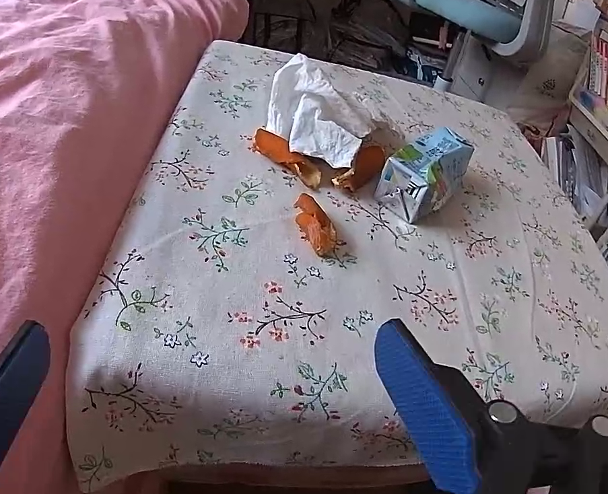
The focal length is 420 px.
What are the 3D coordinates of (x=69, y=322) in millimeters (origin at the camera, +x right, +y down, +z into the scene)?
(-130, 46, 205)

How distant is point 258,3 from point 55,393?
181.6cm

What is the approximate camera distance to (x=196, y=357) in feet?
0.70

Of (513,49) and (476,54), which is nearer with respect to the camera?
(513,49)

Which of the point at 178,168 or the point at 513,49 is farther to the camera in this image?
the point at 513,49

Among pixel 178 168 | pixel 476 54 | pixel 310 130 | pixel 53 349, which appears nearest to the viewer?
pixel 53 349

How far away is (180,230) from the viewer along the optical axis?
0.900 feet

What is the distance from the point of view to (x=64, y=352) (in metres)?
0.20

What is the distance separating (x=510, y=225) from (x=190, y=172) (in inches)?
12.72

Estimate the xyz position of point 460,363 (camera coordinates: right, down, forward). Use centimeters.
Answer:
(10.8, 7.8, 26.0)

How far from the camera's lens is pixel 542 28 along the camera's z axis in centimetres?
76.8

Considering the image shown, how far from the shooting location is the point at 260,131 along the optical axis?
14.14 inches

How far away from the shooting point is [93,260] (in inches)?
9.24

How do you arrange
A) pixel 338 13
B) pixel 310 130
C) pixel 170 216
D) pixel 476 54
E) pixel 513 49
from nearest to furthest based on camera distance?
pixel 170 216, pixel 310 130, pixel 513 49, pixel 476 54, pixel 338 13

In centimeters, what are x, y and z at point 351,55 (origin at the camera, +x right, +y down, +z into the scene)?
(21.9, -76.1, 155.5)

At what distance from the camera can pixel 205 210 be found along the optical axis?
295mm

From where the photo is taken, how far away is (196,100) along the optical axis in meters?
0.40

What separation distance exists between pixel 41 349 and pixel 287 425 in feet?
0.53

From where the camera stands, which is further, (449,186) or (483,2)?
(483,2)

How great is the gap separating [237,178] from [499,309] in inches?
9.47

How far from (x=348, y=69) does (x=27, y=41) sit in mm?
436

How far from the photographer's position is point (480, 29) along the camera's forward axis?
33.01 inches

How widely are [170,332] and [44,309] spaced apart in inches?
2.82
